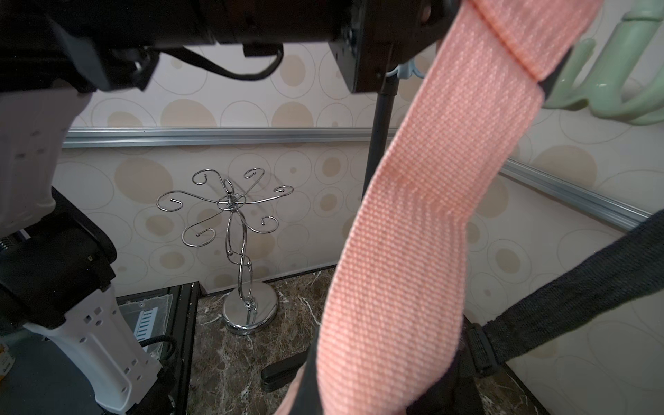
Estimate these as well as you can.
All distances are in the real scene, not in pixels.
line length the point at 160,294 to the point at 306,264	42.9 centimetres
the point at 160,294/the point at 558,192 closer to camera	The point at 558,192
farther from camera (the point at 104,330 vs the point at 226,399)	The point at 226,399
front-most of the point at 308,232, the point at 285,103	The point at 285,103
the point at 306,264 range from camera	82.3 centimetres
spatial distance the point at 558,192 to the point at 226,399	76.5 centimetres
